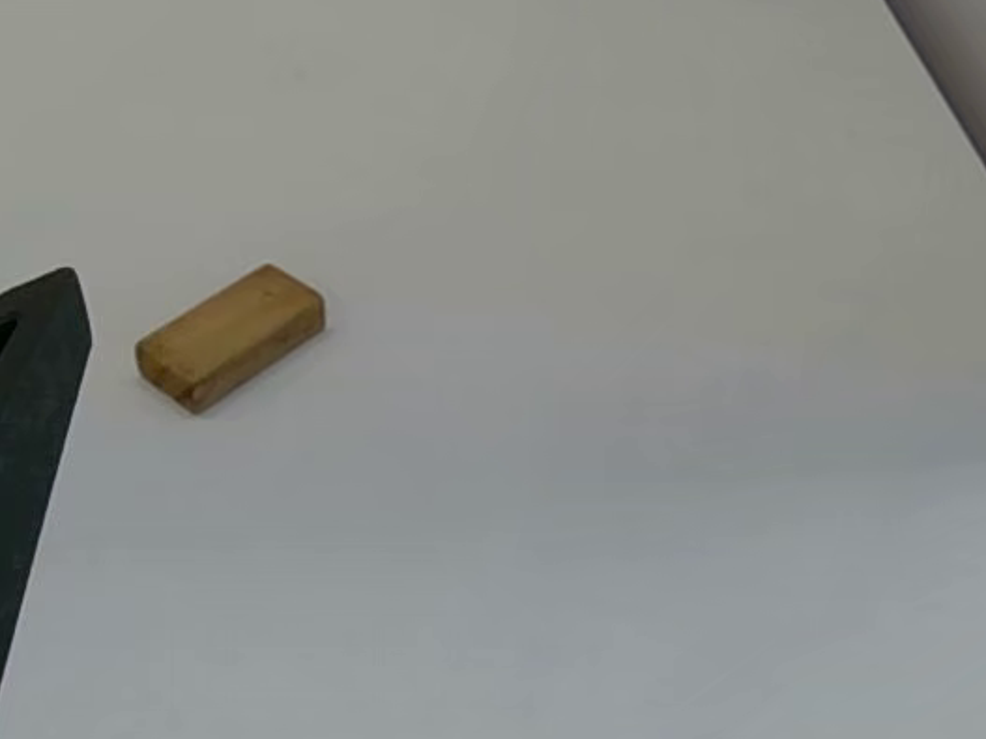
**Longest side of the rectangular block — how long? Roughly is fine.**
That's around 6 centimetres.

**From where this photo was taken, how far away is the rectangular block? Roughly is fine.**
I'd estimate 40 centimetres.

